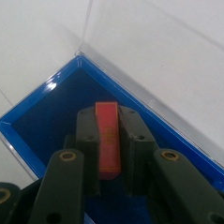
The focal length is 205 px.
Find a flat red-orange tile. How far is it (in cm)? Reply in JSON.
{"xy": [108, 144], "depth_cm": 9.2}
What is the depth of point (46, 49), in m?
0.18
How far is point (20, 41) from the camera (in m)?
0.19
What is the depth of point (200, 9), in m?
0.19
